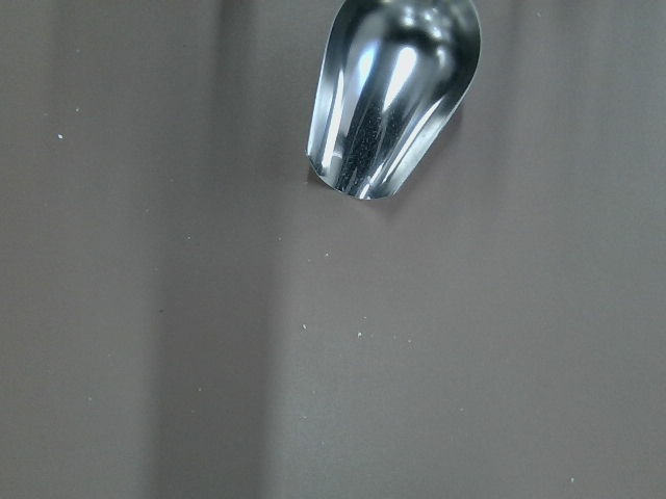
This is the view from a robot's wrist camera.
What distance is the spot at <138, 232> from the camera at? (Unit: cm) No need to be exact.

35 cm.

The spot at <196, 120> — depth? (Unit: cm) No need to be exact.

35 cm.

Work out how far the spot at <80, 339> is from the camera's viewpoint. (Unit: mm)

356 mm.

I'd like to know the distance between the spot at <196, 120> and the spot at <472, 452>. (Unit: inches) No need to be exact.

12 in.

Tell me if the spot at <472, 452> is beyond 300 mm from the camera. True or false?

True.

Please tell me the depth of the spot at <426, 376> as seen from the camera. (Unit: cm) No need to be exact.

35 cm.

